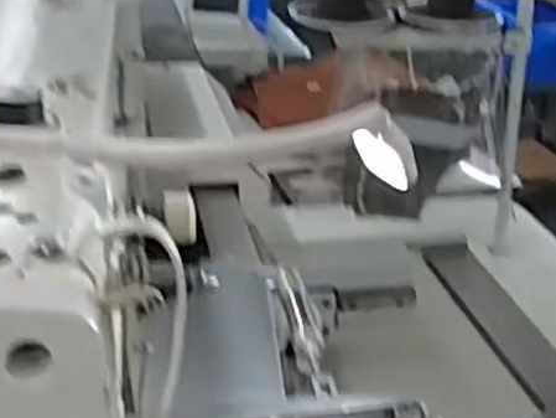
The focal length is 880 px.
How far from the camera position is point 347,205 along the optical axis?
43.41 inches

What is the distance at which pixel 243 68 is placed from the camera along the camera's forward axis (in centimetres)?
211.9

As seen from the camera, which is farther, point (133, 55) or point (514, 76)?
point (514, 76)

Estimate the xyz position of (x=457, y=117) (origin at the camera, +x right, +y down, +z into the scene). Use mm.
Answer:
(223, -114, 1078)

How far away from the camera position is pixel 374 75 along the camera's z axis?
1.093 m

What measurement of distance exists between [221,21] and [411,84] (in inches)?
44.32

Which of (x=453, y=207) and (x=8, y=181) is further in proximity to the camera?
(x=453, y=207)

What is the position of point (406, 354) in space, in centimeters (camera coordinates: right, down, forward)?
(10.8, 12.1, 73.0)

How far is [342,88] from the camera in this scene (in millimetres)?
1121

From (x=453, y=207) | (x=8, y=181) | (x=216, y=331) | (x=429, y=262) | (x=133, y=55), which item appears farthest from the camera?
(x=453, y=207)

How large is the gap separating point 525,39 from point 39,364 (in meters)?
0.880

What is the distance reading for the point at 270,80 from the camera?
7.061 ft

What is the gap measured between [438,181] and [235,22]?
44.77 inches

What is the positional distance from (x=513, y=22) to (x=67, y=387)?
2.857ft

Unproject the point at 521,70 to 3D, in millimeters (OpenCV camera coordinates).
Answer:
(297, -169, 1052)

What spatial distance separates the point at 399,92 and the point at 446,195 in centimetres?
15.0

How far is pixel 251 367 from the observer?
1.735 ft

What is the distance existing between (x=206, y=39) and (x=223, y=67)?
3.13 inches

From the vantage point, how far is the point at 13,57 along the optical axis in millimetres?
693

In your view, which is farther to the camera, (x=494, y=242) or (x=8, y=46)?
(x=494, y=242)

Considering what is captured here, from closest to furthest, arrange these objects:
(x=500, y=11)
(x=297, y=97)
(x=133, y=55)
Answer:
(x=133, y=55), (x=500, y=11), (x=297, y=97)

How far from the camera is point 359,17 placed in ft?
3.278

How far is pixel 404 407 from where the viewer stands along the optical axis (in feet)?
1.530
